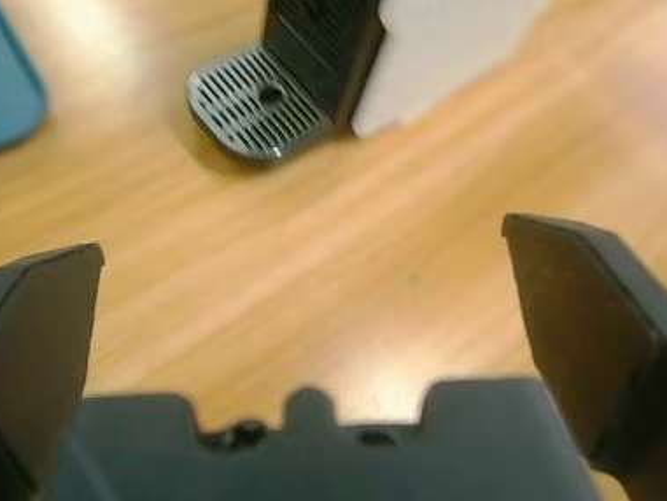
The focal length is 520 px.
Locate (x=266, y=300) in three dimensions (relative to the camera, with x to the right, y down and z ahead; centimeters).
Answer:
(-4.1, 3.1, 31.5)

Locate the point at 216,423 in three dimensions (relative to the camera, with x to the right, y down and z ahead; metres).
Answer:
(-0.064, 0.094, 0.275)

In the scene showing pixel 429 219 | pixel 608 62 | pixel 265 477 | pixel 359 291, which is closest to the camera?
pixel 265 477

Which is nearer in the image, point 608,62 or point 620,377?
point 620,377

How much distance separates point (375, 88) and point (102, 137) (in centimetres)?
18.0

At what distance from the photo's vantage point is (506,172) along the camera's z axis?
40.9 cm

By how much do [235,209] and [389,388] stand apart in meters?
0.15

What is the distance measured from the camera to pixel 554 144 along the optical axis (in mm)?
435

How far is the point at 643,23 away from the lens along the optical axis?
541mm

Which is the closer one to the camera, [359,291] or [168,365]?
[168,365]

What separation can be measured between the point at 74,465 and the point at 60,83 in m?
0.37

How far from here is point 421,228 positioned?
367mm

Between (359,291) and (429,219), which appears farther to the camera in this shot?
(429,219)

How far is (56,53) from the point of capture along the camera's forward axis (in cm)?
35.7

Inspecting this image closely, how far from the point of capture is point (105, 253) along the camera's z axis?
0.992 ft

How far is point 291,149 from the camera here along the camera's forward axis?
346mm

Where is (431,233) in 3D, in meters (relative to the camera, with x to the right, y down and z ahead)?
(0.067, -0.011, 0.367)

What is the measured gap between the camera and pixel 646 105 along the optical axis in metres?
0.48

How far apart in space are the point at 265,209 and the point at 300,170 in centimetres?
4.1

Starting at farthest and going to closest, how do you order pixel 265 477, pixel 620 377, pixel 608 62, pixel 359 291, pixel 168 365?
pixel 608 62, pixel 359 291, pixel 168 365, pixel 620 377, pixel 265 477

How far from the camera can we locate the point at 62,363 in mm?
94

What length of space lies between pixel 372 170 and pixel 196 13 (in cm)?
18.5

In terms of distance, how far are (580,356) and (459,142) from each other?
0.34 m
